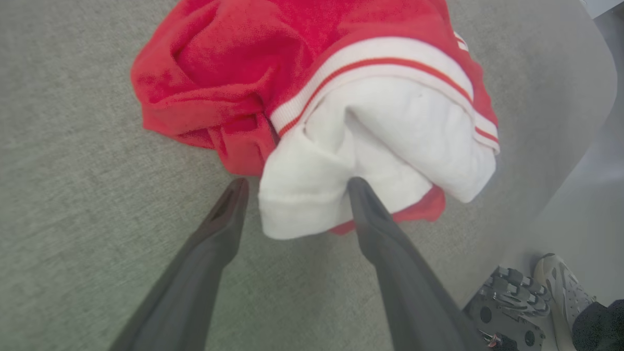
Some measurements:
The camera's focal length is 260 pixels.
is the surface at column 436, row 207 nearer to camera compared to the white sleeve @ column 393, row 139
No
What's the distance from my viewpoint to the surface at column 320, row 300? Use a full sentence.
In this image, the depth of the surface at column 320, row 300 is roughly 13.9 centimetres.
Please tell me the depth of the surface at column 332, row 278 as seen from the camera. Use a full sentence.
Relative to the camera, the surface at column 332, row 278 sits at a depth of 14.3 centimetres.
